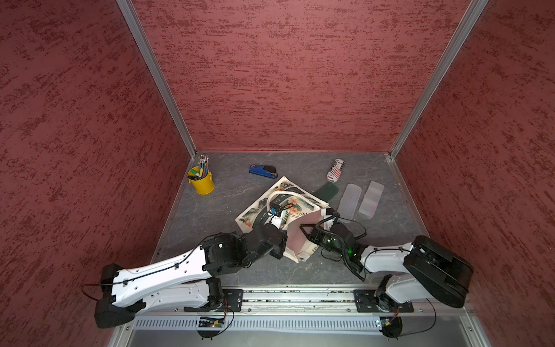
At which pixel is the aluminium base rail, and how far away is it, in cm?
(241, 316), 73.2 cm
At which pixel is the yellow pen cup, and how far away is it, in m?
(199, 175), 0.989 m
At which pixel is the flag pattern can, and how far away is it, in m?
(333, 175), 1.088 m
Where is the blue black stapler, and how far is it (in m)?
(267, 171), 1.101 m
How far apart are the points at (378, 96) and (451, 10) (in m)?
0.358
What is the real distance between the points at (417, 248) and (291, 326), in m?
0.499
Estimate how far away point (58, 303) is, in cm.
52.5
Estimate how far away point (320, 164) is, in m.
1.179
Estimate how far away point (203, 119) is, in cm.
109.8
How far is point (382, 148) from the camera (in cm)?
124.8
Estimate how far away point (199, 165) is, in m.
0.965
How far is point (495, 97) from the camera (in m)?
0.674
